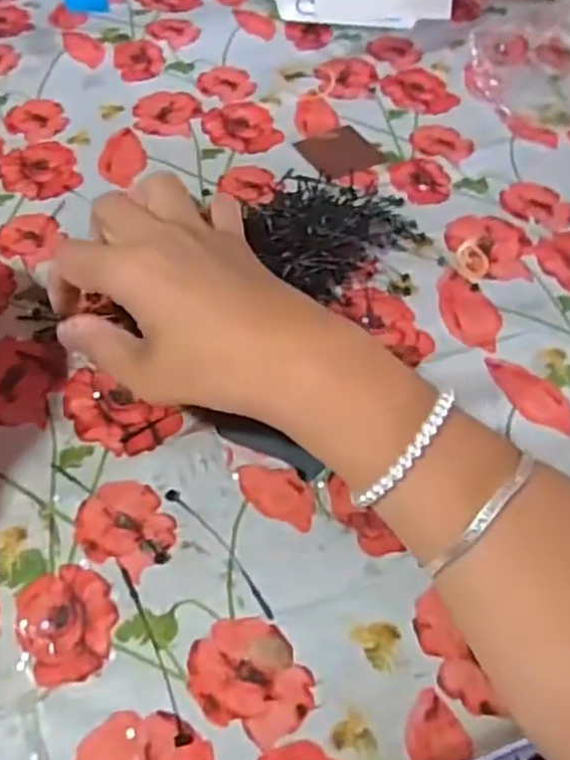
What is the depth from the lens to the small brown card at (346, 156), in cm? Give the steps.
Edge pixels: (295, 145), (386, 160)
Real size parallel to the image plane: about 5.8 cm
Size in the image = sqrt((386 - 295)^2 + (160 - 145)^2) = 92 px
Focal length: about 690 px
Distance from the camera = focal length * real size / size in the image = 690 * 5.8 / 92 = 43.5 cm
